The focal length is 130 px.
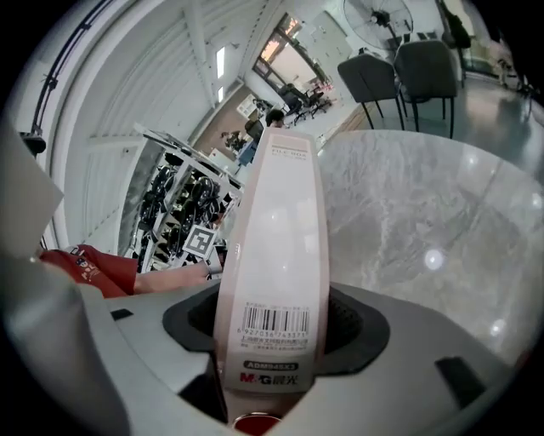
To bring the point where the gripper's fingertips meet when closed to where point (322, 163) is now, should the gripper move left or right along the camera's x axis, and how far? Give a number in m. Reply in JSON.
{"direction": "right", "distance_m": 0.149}

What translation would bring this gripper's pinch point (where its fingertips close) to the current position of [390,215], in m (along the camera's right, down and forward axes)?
(0.203, -0.055, 0.067)

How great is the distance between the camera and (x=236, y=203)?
5.619 ft

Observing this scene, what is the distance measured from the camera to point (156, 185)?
97.8 cm

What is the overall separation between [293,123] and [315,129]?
174.1 cm

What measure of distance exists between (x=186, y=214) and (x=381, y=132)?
5.260ft

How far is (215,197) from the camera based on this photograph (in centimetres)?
113.3

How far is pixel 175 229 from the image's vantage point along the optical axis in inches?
55.49

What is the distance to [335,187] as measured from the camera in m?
0.290

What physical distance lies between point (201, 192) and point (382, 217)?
1.375m

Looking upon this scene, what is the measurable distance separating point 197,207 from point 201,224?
18.6 centimetres

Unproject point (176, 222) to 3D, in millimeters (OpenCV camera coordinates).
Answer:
(-1493, 95, 1663)

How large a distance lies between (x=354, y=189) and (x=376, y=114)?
7.257 ft

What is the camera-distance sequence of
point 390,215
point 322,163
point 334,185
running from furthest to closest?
point 322,163 > point 334,185 > point 390,215

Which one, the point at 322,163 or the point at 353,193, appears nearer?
the point at 353,193

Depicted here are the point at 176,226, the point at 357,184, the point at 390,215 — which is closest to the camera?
the point at 390,215

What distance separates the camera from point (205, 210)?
1.187 meters

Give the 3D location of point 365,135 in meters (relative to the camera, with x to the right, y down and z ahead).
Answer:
(0.247, -0.219, 0.271)

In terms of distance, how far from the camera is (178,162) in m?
1.252

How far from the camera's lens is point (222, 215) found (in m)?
1.961

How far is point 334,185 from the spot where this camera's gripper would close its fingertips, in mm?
276

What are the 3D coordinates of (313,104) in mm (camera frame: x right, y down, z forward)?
(990, -2901, 2621)

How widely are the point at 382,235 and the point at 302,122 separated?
4383 mm

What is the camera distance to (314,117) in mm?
2913

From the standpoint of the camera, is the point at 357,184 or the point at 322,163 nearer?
the point at 357,184

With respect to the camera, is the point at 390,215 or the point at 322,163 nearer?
the point at 390,215
